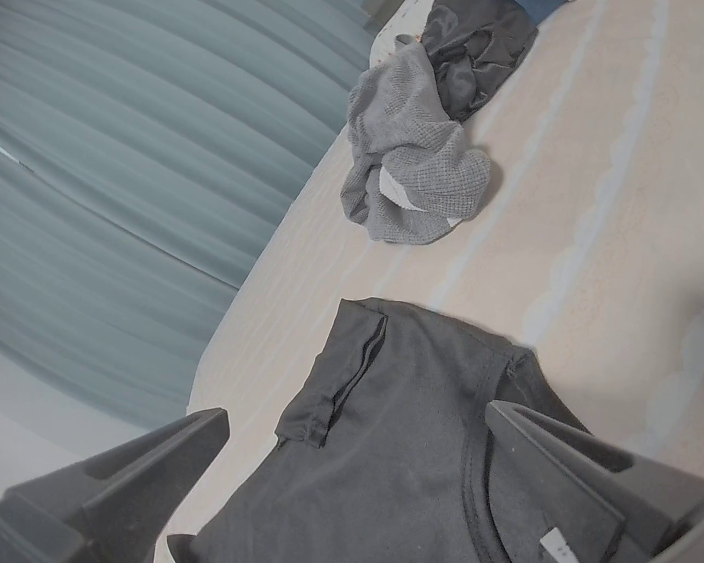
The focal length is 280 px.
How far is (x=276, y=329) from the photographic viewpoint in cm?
48.0

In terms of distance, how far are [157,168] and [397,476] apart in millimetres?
1563

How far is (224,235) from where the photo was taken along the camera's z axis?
1401 millimetres

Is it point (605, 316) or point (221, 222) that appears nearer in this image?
point (605, 316)

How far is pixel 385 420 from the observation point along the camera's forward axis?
186 mm

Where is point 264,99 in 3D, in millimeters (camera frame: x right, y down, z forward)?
(-415, -854, 1158)

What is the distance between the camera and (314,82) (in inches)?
46.51

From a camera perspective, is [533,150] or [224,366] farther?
[224,366]

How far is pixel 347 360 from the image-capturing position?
0.783ft

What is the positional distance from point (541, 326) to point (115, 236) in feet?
5.86

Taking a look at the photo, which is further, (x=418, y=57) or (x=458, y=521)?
(x=418, y=57)

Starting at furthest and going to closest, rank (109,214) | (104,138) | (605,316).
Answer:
1. (109,214)
2. (104,138)
3. (605,316)

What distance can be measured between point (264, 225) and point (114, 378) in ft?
5.26

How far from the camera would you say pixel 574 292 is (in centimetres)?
12.3

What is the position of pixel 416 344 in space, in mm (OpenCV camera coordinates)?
(45, 44, 193)

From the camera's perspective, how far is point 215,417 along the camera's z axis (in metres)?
0.08

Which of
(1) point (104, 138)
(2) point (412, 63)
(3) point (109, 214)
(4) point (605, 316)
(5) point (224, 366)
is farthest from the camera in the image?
(3) point (109, 214)

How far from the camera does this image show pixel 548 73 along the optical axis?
19.6 cm

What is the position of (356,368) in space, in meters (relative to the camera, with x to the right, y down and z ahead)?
(0.004, 0.070, 0.223)

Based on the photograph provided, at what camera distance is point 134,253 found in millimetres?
1308

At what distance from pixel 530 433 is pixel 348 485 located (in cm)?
16.5

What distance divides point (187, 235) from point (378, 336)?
1.46 metres

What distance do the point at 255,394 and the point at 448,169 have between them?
0.42 m
